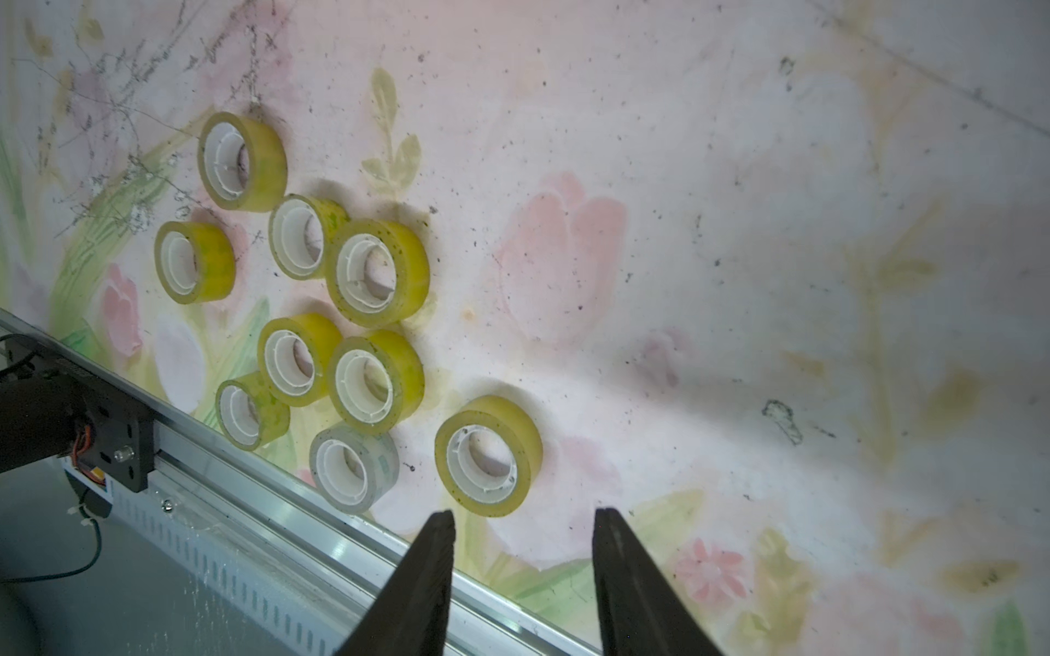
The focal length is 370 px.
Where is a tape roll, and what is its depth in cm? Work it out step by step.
Location: (490, 417)
Endpoints: (457, 413), (523, 499)
Apparent size = sqrt((523 - 457)^2 + (499 - 413)^2) = 108 px
Real size: about 4.6 cm
Distance from the camera = focal length * real size / apparent size = 370 * 4.6 / 108 = 15.8 cm
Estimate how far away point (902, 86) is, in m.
0.112
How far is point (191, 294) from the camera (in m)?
0.220
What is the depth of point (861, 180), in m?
0.119
